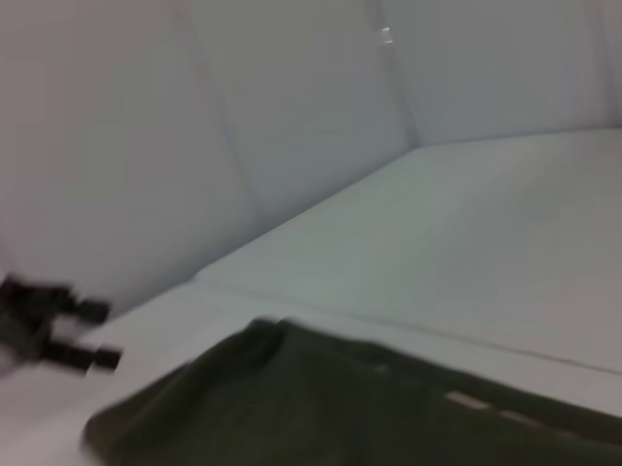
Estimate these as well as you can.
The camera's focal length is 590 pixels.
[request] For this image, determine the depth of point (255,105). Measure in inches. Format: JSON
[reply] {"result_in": 39.5}
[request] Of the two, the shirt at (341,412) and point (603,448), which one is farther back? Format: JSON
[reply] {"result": "shirt at (341,412)"}
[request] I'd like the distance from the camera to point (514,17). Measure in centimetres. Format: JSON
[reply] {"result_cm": 95.4}
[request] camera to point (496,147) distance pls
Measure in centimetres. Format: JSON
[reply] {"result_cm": 108.0}
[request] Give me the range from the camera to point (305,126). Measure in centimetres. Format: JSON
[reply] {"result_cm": 107.1}
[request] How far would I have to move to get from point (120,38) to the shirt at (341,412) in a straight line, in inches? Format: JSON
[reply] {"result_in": 25.7}
